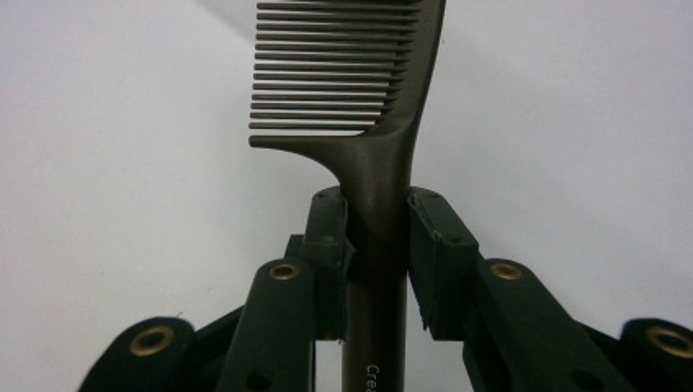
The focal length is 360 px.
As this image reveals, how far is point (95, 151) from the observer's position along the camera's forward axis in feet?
0.671

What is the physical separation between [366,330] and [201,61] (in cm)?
20.3

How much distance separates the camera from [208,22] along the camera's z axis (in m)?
0.231

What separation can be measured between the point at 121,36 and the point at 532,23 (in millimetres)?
263

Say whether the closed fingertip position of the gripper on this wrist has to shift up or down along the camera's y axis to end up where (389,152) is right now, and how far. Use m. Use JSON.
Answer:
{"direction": "up", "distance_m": 0.018}

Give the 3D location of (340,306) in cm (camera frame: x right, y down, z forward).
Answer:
(-0.1, 2.3, 7.3)

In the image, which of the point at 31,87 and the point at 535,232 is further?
the point at 31,87

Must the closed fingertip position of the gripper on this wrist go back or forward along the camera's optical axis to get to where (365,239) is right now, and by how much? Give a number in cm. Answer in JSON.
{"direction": "back", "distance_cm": 2.5}

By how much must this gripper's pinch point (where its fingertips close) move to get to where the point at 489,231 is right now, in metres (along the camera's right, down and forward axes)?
(0.065, 0.009, 0.068)

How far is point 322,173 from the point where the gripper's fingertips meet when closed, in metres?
0.087

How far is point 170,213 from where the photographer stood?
19.1cm

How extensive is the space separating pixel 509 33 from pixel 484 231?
128 millimetres

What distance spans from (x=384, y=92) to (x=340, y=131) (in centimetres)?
1.4

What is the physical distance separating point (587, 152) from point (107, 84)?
0.936 ft

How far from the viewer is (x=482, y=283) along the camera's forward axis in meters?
0.067

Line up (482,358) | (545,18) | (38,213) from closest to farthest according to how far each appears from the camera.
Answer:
(482,358), (38,213), (545,18)

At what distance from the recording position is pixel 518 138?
7.71 inches

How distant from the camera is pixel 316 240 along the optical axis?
0.072 meters

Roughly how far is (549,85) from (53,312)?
11.58 inches

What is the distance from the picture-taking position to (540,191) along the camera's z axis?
186 mm

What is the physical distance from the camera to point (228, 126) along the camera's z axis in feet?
0.676

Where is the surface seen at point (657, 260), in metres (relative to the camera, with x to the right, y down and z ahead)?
(0.154, 0.032, 0.173)

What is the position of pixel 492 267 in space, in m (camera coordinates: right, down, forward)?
(0.030, 0.014, 0.071)

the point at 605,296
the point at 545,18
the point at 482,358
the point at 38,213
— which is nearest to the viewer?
the point at 482,358

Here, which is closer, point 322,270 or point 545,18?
point 322,270

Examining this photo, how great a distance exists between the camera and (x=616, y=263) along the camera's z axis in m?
0.173
